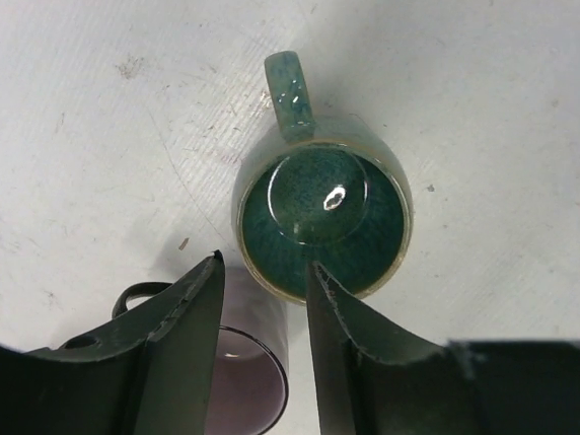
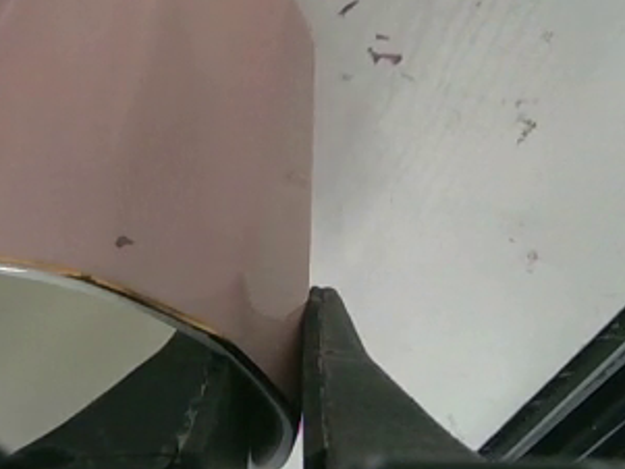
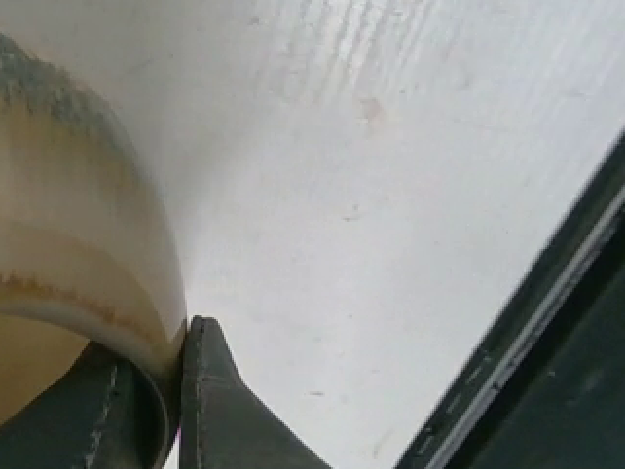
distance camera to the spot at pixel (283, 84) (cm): 20
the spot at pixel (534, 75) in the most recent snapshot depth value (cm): 21
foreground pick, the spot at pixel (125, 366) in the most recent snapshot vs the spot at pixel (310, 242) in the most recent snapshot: spot at pixel (125, 366) in the most recent snapshot
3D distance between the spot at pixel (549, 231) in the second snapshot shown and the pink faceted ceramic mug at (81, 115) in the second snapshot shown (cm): 17
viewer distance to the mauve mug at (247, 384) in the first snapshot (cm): 29
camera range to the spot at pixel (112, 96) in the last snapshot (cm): 20
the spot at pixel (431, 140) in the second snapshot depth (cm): 22
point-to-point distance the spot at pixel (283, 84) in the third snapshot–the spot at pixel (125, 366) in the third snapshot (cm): 11
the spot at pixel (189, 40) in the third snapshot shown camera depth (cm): 19
